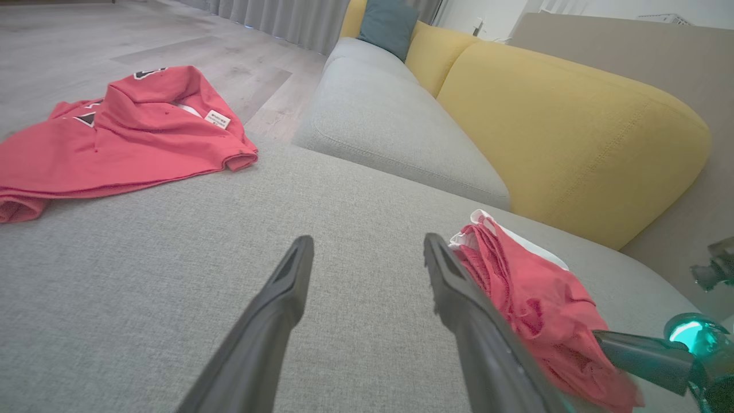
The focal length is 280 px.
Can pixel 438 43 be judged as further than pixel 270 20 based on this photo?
No

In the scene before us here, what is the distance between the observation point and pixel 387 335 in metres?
0.216

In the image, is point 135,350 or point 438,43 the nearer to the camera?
point 135,350

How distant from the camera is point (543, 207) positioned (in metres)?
0.694

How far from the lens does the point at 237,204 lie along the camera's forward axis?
27.1cm

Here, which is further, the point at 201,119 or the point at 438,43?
the point at 438,43

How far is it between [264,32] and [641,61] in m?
3.515

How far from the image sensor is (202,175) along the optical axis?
0.948ft

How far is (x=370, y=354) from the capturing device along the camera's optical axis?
200 mm

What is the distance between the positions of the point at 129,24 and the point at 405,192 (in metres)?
2.474

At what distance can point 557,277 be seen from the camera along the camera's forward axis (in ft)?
0.885

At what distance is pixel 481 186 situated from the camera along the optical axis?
0.687 metres

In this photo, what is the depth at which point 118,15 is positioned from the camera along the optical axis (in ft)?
6.080

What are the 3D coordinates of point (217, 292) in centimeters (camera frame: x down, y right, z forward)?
(5.2, -10.5, 19.7)

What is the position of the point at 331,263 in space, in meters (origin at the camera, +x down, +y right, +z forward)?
(0.039, -0.032, 0.251)

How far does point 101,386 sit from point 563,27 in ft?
5.750

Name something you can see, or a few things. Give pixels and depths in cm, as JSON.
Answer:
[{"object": "yellow backrest", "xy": [562, 125], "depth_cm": 68.4}, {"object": "garment", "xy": [533, 297], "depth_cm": 23.1}, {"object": "jersey", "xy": [127, 138], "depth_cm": 29.9}]

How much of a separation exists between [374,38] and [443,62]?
43.86 inches
